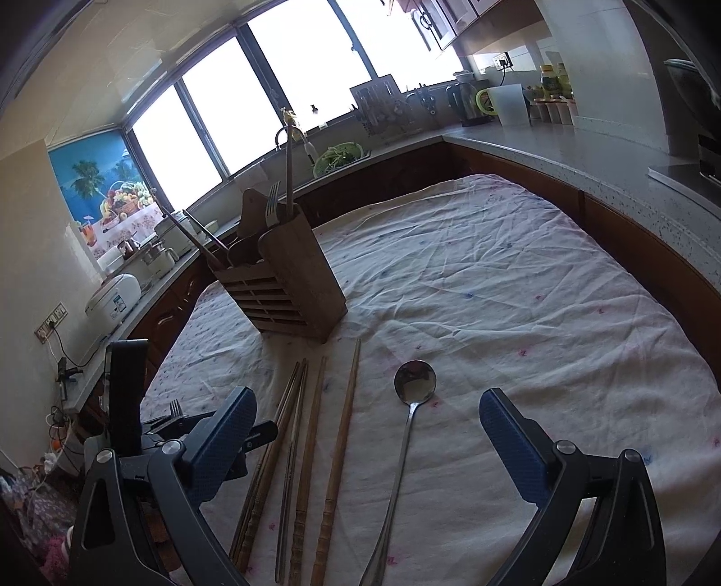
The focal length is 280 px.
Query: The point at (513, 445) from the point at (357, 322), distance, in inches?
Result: Looks like 9.9 in.
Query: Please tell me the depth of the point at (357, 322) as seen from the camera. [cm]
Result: I'd estimate 31.9 cm.
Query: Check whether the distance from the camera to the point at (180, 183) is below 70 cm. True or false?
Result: False.
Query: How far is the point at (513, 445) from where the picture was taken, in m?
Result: I'd say 0.077 m.
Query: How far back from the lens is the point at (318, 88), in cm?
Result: Depth: 142.6 cm.
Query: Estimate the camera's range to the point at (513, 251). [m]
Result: It's roughly 0.294 m from the lens.
